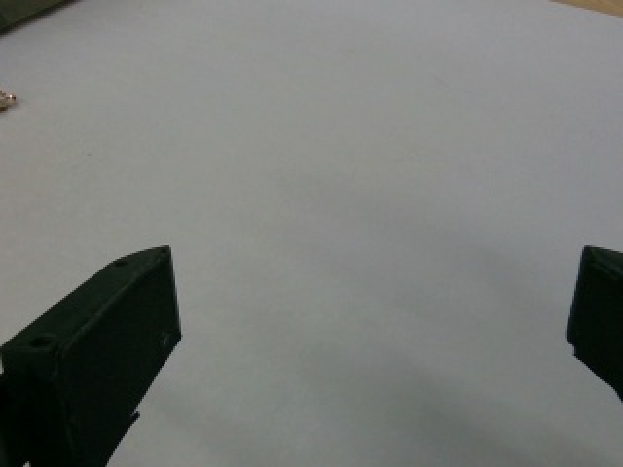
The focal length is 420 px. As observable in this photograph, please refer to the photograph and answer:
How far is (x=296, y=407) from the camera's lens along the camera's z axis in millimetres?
128

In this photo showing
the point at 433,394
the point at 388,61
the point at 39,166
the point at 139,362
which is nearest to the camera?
the point at 139,362

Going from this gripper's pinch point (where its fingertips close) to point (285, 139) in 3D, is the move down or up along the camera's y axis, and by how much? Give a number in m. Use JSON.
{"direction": "up", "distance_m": 0.052}

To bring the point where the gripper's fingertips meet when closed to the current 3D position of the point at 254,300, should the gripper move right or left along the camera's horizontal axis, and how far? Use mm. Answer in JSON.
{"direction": "left", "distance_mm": 35}

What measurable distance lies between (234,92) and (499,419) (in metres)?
0.195

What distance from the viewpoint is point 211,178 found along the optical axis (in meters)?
0.189

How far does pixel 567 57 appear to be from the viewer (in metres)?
0.255

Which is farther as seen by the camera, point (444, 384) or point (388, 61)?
point (388, 61)

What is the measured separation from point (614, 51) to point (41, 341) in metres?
0.334

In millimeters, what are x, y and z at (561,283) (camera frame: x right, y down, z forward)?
(94, 19, 154)

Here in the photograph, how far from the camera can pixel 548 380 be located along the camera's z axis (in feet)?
0.430

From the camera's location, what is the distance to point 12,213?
176 mm

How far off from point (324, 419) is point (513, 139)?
0.532 ft

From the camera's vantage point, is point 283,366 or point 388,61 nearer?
point 283,366

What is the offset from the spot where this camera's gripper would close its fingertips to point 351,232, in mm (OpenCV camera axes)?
(1, -7, 58)

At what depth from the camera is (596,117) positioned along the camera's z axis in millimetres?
217

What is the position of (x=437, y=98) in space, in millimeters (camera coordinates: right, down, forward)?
(69, -74, 227)

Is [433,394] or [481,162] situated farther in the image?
[481,162]

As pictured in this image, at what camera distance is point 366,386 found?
0.131 m

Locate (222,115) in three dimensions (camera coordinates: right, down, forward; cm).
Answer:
(-4.4, -6.0, 21.7)

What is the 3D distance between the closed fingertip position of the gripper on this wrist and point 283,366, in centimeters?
4.9

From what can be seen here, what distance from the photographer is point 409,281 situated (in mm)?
155

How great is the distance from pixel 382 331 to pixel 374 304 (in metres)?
0.011

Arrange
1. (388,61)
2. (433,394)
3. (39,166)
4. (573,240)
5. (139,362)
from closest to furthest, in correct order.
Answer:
1. (139,362)
2. (433,394)
3. (573,240)
4. (39,166)
5. (388,61)

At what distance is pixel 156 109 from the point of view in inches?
8.63

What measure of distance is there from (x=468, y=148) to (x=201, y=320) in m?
0.144
